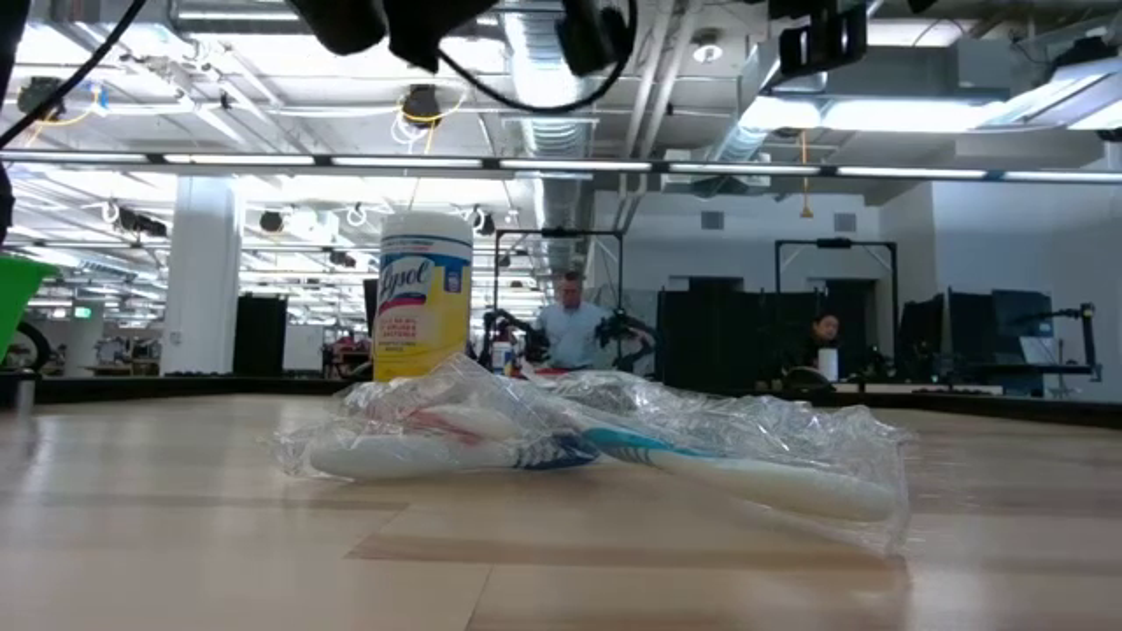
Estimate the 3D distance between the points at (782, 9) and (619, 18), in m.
0.12
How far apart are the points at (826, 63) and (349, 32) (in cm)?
31.6
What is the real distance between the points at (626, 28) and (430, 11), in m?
0.13
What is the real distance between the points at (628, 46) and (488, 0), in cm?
9.4
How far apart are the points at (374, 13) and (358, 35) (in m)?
0.02
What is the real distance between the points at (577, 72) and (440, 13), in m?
0.11
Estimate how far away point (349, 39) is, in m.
0.39
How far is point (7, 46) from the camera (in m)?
0.40
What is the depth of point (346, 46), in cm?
39.9
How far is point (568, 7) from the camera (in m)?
0.31
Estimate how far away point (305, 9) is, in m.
0.36
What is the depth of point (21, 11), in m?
0.40
